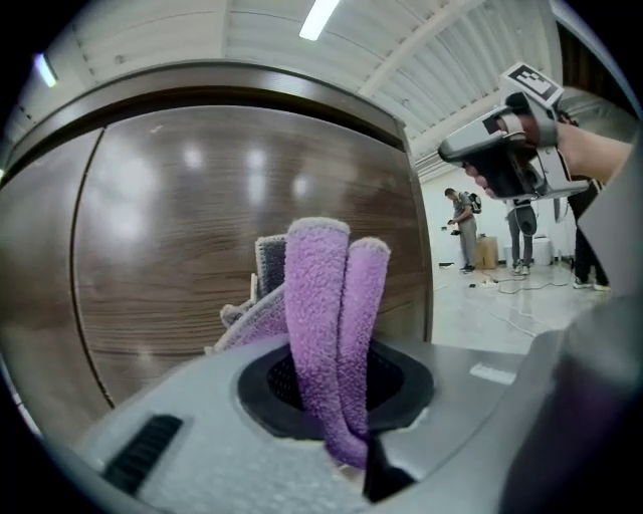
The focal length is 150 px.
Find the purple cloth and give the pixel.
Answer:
(324, 322)

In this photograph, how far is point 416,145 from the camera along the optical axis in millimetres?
2626

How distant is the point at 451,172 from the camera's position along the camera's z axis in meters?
3.049

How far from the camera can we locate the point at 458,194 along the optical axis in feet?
7.266

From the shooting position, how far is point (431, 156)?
112.42 inches

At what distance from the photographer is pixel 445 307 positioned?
1.160m

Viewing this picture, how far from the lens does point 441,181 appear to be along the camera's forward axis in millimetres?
3368

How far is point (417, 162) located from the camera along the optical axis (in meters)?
3.264

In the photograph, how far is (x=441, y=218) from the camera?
141.14 inches
